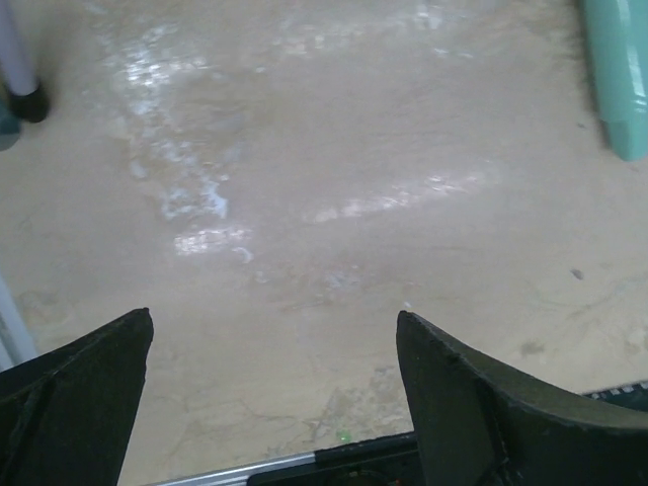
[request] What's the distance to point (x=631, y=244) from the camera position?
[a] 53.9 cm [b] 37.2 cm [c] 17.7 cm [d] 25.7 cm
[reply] b
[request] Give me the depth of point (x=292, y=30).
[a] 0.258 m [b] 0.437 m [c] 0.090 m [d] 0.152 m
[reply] a
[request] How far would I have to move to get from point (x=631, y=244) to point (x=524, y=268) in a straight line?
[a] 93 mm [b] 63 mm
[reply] a
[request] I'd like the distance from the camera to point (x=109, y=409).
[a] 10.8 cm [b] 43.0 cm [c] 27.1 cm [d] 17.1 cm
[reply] a
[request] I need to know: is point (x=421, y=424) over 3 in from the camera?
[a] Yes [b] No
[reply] a
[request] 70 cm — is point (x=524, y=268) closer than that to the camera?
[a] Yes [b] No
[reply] a
